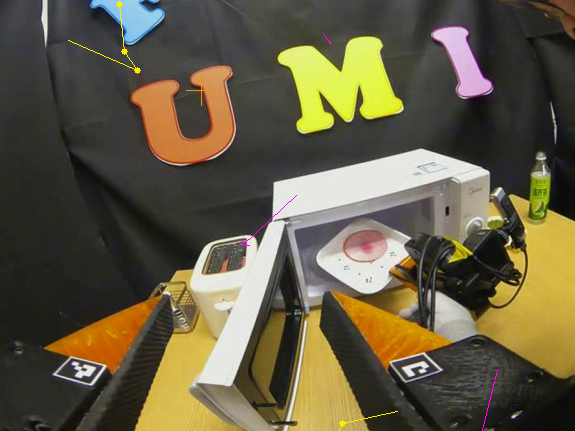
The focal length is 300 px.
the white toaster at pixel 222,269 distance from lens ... 19.7 in
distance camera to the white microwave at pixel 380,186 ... 19.9 in
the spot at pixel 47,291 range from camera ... 23.0 in
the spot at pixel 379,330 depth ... 4.4 in
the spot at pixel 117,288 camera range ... 32.3 in
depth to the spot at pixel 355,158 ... 33.1 in
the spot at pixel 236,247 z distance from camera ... 22.8 in
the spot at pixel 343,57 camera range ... 29.6 in
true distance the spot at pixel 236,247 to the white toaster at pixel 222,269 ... 3.5 in
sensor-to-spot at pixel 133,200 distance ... 30.9 in
